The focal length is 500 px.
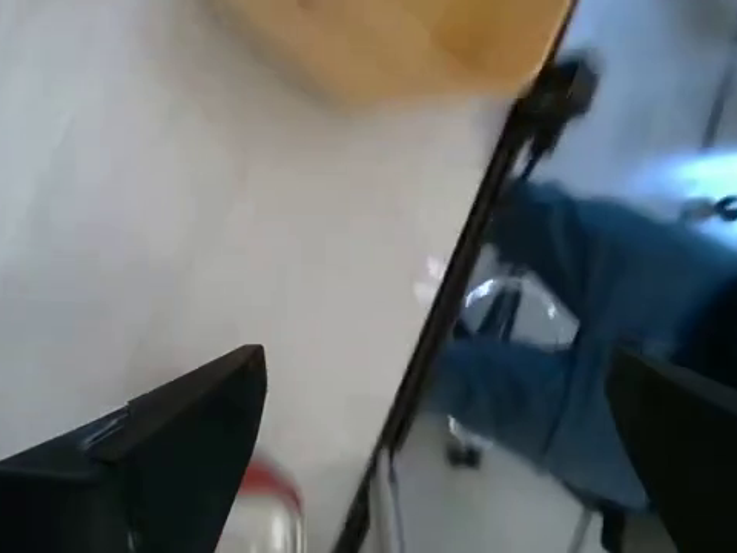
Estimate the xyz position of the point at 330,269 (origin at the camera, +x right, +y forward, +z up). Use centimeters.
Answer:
(-2.6, 34.1, 0.5)

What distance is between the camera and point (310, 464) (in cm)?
34.9

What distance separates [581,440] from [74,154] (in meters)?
0.67

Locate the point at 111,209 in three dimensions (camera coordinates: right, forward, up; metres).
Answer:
(-0.140, 0.271, 0.036)

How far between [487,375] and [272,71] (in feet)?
1.90

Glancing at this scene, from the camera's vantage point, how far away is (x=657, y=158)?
189.2cm

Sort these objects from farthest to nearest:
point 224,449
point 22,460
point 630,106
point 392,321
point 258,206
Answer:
point 630,106 > point 392,321 > point 258,206 > point 224,449 > point 22,460

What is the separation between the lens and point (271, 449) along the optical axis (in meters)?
0.33

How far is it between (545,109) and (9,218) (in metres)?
0.36

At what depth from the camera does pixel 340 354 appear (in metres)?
0.35

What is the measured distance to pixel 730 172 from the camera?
2.17 m

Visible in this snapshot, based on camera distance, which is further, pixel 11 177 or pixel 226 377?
pixel 11 177

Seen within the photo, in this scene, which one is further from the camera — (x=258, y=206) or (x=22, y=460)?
(x=258, y=206)

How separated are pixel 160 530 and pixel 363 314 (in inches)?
11.49

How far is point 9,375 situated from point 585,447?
2.168ft

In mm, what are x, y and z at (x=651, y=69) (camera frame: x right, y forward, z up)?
(1048, 1818, 764)

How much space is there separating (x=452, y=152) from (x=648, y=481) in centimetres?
32.6

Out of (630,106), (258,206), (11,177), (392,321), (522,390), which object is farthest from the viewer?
(630,106)

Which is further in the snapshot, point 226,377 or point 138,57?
point 138,57

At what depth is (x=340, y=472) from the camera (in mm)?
361

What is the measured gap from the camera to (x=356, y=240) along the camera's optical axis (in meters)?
0.35

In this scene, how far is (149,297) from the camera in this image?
0.933ft

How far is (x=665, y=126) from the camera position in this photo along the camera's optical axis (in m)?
1.90
